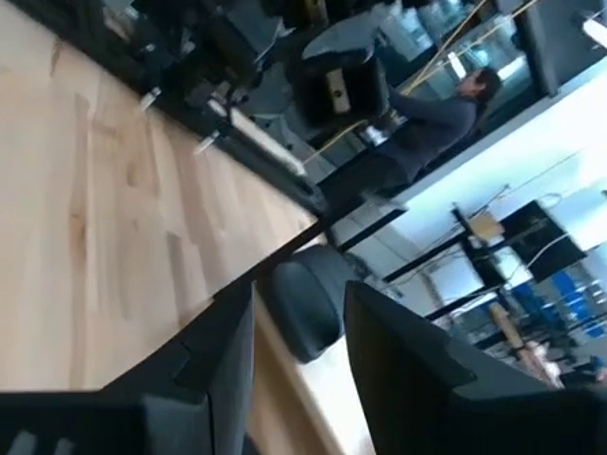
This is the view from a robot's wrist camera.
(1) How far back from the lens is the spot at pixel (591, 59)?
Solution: approximately 512.6cm
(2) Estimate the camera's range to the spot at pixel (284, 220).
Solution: approximately 71.5cm
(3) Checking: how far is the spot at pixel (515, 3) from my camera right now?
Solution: approximately 419.0cm
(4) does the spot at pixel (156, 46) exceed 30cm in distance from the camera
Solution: yes
